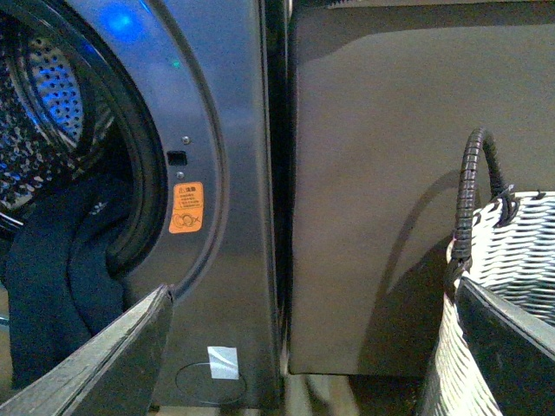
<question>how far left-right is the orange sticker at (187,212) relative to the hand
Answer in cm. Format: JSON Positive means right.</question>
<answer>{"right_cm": -9.7}</answer>
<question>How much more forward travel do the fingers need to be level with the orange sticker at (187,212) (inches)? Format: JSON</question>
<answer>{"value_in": 8.6}</answer>
